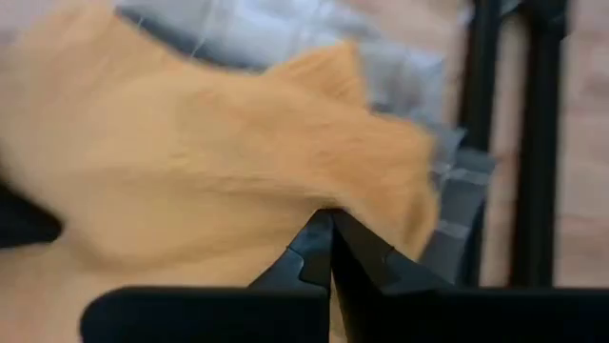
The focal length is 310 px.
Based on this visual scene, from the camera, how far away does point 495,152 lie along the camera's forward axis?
0.797ft

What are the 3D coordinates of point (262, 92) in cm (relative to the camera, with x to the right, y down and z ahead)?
(-2.2, -4.2, 16.3)

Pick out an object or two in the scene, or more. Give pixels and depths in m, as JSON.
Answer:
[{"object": "cloth", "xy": [238, 191], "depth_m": 0.153}, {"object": "black frame rail", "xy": [533, 143], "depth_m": 0.237}]

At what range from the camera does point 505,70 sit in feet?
0.827

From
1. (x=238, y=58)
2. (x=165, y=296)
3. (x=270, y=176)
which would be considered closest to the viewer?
(x=165, y=296)

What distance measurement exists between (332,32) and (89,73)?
0.152 meters

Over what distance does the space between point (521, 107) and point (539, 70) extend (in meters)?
0.029

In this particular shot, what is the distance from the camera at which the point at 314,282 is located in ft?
0.192

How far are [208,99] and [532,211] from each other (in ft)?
0.787

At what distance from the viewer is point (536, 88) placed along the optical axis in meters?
0.241

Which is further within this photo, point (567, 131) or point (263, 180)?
point (567, 131)

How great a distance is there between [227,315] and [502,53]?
299 mm

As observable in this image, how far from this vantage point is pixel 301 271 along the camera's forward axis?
62 mm

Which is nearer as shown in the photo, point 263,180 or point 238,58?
point 263,180

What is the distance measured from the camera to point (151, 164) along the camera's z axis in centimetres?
15.7

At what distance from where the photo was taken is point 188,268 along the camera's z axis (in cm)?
15.7

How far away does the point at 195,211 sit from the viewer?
0.156m

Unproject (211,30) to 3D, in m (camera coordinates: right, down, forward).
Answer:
(-0.063, -0.096, 0.209)
